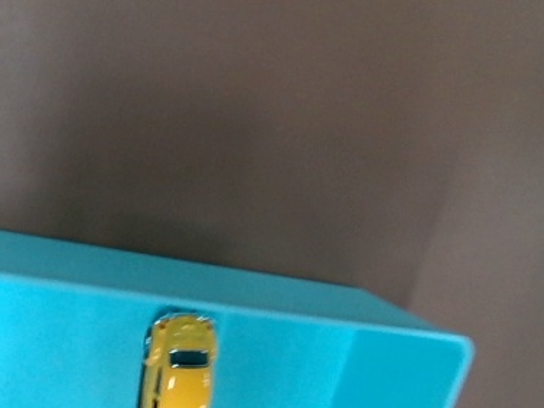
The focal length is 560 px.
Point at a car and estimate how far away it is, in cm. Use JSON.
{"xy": [175, 384], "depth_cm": 35.3}
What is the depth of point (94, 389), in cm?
37.3
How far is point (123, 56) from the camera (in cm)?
32.0
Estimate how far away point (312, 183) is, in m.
0.380
